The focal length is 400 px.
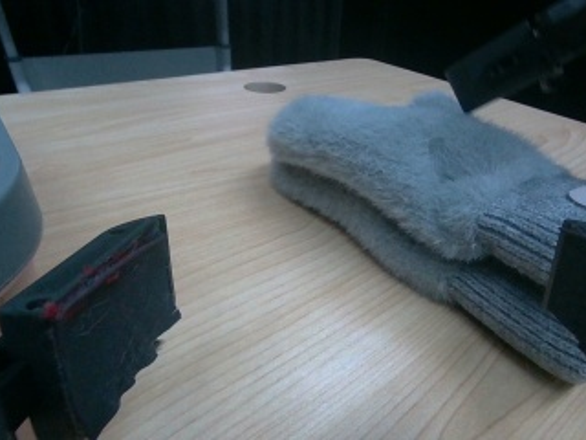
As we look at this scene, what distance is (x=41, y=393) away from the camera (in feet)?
0.20

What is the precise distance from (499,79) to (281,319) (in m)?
0.14

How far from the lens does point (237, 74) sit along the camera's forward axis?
52.9 cm

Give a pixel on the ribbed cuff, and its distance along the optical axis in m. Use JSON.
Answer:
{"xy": [524, 228], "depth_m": 0.139}

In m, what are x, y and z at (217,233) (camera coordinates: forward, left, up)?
(0.225, 0.042, -0.008)

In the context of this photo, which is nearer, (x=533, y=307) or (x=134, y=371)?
(x=134, y=371)

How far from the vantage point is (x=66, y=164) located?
0.29 metres

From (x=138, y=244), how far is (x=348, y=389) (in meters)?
0.10

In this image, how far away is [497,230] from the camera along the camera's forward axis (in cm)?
14.7

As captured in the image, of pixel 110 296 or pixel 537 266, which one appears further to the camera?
pixel 537 266

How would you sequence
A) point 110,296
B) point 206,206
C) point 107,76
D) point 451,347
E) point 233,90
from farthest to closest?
1. point 107,76
2. point 233,90
3. point 206,206
4. point 451,347
5. point 110,296

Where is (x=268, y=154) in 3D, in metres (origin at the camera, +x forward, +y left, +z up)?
(0.317, 0.019, 0.051)

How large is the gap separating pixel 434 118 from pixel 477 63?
1.32 inches

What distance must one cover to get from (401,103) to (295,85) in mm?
135

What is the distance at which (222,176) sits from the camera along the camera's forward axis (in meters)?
0.28

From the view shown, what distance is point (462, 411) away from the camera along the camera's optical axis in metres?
0.14

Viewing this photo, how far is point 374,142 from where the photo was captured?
0.638 feet

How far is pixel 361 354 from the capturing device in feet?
0.52
